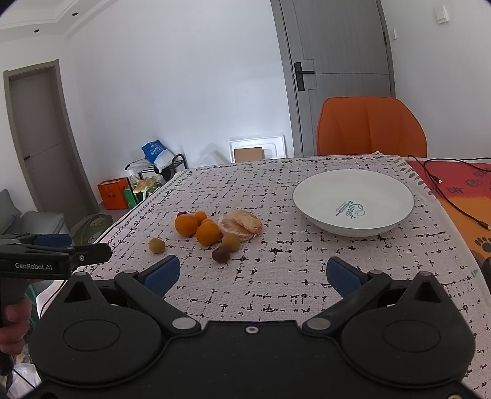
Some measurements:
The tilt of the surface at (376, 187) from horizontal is 34°.
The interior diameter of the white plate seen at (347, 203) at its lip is 19.1 cm.
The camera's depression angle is 27°.
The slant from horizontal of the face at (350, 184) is 34°.
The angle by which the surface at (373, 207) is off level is 5°.
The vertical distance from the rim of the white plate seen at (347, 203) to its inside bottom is 3.3 cm.
